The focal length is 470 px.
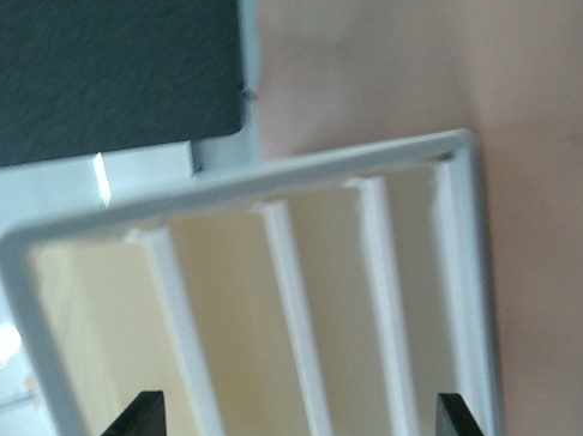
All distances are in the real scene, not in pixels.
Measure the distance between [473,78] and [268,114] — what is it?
15.08 inches

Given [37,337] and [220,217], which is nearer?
[37,337]

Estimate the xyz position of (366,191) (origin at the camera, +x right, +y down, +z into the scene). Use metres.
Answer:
(0.048, -0.017, 0.293)

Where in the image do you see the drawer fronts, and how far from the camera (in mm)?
(302, 310), 283 mm

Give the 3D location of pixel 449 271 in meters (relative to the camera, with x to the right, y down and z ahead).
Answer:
(0.118, 0.040, 0.338)

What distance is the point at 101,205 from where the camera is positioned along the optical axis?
0.782 ft

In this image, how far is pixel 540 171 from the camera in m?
0.276

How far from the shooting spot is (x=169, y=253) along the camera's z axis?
24.6 centimetres

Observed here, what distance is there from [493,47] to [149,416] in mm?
284

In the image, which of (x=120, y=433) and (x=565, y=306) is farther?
(x=565, y=306)

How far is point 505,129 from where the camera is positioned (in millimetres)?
295

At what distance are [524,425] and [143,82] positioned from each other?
0.554 metres

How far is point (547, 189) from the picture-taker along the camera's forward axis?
0.274 metres

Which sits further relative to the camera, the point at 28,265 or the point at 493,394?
the point at 493,394

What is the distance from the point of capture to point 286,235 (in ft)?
0.911

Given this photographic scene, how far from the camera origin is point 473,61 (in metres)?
0.308

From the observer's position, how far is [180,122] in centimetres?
62.9

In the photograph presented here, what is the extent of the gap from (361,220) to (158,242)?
0.426 feet
